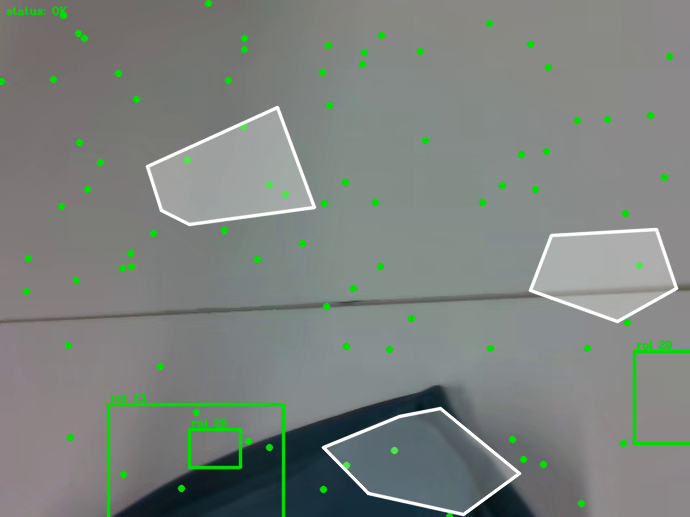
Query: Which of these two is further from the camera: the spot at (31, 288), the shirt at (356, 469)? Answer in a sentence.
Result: That's the spot at (31, 288).
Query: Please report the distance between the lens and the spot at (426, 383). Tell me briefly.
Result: About 38.0cm from the camera.
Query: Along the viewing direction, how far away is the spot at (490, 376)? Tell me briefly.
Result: Close to 37.0cm.
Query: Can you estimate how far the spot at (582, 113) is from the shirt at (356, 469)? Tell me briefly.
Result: Just about 28.0cm.
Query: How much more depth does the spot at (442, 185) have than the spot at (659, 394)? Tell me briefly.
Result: 11.9cm.
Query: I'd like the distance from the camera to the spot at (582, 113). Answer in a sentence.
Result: The camera is 44.9cm from the spot at (582, 113).
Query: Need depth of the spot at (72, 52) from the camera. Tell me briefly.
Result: Approximately 72.4cm.
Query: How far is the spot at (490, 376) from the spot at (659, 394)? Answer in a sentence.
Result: That's roughly 8.6cm.
